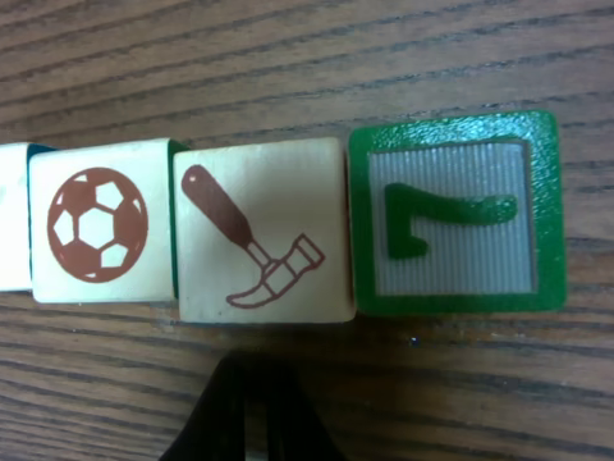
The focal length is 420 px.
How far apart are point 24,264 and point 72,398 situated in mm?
50

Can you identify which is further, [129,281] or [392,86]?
[392,86]

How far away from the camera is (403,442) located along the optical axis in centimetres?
9.4

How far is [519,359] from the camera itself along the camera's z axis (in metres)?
0.09

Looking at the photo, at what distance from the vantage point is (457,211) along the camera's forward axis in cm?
6.5

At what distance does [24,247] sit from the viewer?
2.98 inches

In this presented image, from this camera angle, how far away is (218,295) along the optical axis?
0.07 metres

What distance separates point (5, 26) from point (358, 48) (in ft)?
0.33

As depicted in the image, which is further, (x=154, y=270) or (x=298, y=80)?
(x=298, y=80)

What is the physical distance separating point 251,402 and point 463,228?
1.80 inches

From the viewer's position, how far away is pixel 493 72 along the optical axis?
0.304 ft

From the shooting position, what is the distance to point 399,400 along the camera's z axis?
3.72 inches

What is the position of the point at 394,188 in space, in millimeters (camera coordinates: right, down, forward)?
(13, -6, 66)

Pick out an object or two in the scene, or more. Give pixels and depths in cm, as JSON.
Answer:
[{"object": "hammer", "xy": [262, 231], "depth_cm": 6.9}, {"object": "football", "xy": [100, 222], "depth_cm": 7.3}, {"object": "wooden table", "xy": [248, 58], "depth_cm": 10.0}]

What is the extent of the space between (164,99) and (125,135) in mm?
14

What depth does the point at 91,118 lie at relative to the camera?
0.11 metres

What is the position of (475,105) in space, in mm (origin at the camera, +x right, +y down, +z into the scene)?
(36, -27, 93)

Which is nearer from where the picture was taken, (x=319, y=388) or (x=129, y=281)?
(x=129, y=281)
